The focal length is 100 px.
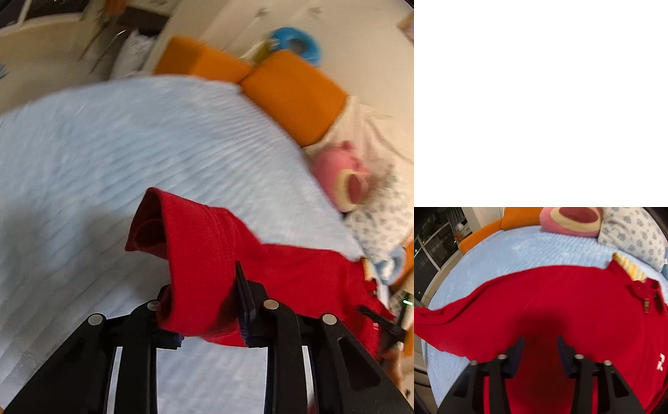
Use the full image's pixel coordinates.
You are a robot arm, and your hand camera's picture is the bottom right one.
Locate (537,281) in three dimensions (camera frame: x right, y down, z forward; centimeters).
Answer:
(-0.7, -6.4, 19.6)

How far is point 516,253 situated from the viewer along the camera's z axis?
0.979ft

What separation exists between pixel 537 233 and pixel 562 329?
497 mm

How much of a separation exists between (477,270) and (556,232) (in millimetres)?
393

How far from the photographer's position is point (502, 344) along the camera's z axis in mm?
152

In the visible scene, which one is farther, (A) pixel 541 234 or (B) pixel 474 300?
(A) pixel 541 234

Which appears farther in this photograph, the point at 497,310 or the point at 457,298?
the point at 457,298

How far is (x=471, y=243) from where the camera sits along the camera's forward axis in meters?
0.480

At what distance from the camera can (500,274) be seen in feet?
0.815

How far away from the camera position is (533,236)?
369 mm

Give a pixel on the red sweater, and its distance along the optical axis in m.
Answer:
(556,302), 0.164 m

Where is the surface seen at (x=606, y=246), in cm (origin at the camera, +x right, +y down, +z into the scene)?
(28.2, -28.0, 27.1)

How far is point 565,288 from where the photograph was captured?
0.567 ft

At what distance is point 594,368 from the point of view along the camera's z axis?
65 mm

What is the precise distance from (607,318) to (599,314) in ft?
0.060

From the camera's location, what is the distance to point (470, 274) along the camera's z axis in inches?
11.99

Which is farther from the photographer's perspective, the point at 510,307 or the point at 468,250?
the point at 468,250

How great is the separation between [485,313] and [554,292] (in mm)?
150

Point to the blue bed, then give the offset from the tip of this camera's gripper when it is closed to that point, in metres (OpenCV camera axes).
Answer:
(525, 249), offset (-0.059, -0.263, 0.172)
